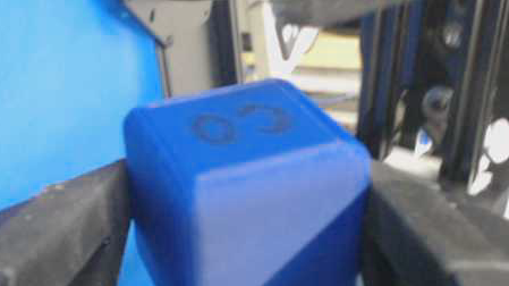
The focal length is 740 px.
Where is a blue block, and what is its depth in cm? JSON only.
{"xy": [249, 184], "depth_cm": 13.2}
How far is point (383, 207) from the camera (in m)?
0.13
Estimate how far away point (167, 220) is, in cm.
13.7
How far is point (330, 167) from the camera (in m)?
0.14
